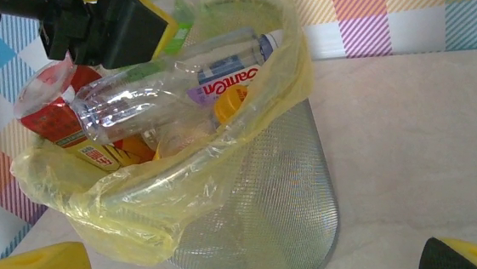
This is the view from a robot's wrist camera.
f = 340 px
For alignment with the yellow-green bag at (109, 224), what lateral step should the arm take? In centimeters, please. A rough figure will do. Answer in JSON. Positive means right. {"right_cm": -9}
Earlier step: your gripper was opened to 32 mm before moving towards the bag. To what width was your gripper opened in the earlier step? 32 mm
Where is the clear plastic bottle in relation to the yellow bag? The clear plastic bottle is in the yellow bag.
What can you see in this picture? A translucent yellow plastic bag holding a clear plastic bottle and other packaging sits on a light surface beside a colourful patterned border, with parts of a black and yellow gripper at the edges.
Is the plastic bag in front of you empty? No, it has items in it.
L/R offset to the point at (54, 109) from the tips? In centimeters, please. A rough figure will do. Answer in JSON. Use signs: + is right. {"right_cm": -16}
